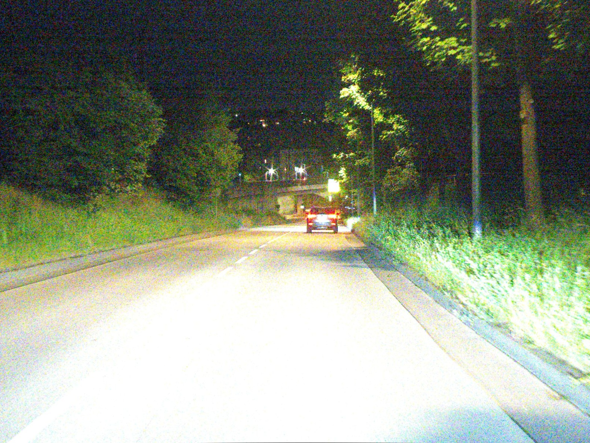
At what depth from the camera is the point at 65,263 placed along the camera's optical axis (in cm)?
2838

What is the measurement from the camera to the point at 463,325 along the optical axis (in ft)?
51.9

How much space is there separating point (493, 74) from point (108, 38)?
2174 cm

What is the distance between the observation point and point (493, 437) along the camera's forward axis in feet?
27.4

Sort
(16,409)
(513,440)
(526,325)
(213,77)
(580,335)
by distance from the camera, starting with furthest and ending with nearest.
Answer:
(213,77) → (526,325) → (580,335) → (16,409) → (513,440)

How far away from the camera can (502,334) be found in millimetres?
13398

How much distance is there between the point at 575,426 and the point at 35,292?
556 inches

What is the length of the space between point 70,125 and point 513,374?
1333 inches

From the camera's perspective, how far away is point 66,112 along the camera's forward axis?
40667 mm

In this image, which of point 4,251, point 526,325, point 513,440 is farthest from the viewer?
point 4,251

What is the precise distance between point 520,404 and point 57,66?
32.9 meters

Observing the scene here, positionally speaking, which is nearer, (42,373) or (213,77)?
(42,373)

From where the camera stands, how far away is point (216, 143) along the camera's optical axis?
246 ft

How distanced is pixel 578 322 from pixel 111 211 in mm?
34079

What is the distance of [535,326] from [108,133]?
103ft

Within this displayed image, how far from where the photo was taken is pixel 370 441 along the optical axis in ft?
26.5

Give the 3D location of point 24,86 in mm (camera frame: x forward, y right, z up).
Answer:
(40455, -8656, 4288)

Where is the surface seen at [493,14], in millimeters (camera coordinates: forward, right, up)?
(24036, 3781, 3913)

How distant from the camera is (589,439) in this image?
8225 millimetres

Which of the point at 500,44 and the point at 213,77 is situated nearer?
the point at 500,44

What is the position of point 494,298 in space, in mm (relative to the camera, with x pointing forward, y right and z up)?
(13852, 2188, -835)

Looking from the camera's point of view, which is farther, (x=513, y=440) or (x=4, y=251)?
(x=4, y=251)

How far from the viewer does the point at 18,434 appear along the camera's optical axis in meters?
8.31
